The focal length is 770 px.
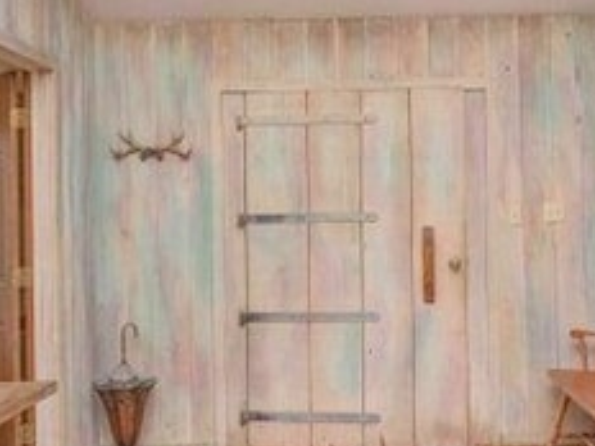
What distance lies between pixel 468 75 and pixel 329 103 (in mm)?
750

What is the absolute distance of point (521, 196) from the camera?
13.1 ft

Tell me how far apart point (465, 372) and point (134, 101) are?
7.46 ft

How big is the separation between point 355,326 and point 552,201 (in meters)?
1.24

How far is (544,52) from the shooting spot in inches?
157

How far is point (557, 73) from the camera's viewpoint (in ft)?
13.0

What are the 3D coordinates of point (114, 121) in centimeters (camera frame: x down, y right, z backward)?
(-55, -96, -421)

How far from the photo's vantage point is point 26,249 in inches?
145

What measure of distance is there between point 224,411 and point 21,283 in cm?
122

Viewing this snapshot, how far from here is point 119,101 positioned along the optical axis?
421 cm

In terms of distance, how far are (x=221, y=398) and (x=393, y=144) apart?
1.62 meters

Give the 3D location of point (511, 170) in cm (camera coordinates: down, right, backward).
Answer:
(-28, 115, -398)

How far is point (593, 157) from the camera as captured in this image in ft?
13.0

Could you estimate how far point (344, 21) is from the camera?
406cm

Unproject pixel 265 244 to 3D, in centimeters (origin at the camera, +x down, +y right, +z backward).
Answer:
(11, -15, -410)

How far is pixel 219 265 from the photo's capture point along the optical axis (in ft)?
13.5

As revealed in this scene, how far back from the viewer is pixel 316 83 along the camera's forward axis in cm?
406

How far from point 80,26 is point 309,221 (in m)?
1.54
